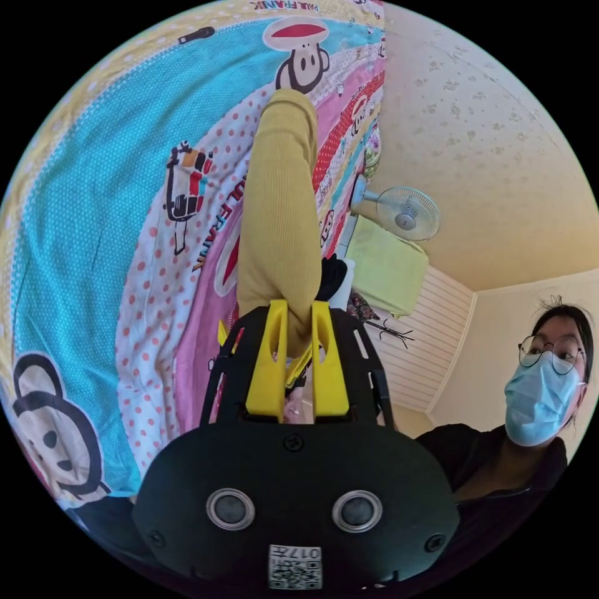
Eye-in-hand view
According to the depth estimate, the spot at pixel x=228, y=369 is 7.4 centimeters from the camera.
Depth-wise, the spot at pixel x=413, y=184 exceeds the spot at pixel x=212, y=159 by 93.4 centimeters.
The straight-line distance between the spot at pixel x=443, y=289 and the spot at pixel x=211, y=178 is 263.5 centimeters.
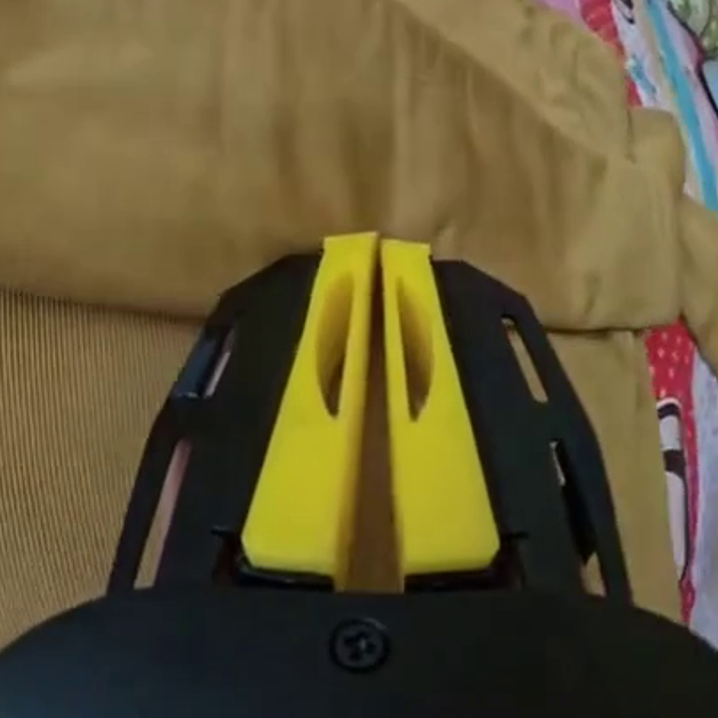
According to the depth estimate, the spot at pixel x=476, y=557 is 6.8 centimeters from the camera.
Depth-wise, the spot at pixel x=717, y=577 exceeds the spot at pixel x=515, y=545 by 32.8 centimeters.
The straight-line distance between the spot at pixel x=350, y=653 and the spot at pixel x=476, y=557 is 2.3 centimeters.
